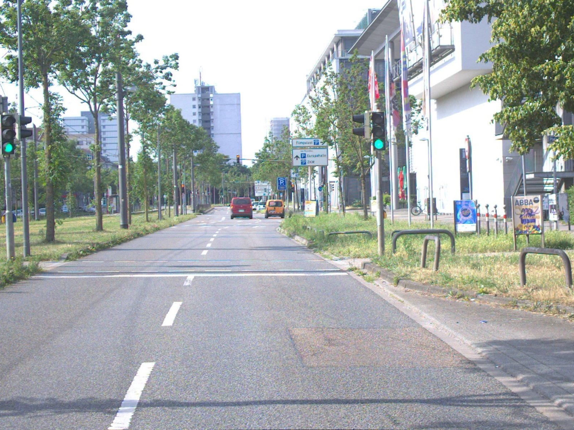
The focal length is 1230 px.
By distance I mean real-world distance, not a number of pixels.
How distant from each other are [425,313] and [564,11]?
4.05m

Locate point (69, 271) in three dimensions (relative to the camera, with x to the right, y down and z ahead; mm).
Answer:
(-4195, 1079, 23761)

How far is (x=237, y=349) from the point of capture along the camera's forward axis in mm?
12072

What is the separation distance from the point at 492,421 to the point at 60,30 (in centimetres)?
2702

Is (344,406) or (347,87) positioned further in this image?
(347,87)

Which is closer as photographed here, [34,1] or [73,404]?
[73,404]

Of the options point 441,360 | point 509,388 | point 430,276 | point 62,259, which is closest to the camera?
point 509,388

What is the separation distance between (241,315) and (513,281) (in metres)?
4.29

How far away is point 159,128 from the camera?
7401 centimetres

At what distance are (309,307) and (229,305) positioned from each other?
1.09 m

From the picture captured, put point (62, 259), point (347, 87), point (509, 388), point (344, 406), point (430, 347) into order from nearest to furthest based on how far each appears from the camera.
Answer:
point (344, 406)
point (509, 388)
point (430, 347)
point (62, 259)
point (347, 87)

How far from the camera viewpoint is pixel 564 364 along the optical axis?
10.7 m

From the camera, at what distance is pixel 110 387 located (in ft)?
31.6

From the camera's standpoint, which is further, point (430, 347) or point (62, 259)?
point (62, 259)

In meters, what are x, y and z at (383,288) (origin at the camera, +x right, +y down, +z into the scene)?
(1.50, 1.13, 19.07)

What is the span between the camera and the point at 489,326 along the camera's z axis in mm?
13520

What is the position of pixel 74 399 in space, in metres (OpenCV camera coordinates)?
(-1.58, 1.37, 9.16)

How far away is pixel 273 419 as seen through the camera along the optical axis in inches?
328

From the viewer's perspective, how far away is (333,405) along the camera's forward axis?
894 cm

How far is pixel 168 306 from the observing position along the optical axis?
16322 millimetres

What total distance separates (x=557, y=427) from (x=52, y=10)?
27797 millimetres

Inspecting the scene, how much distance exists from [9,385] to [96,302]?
7.31 m

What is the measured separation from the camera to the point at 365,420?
331 inches
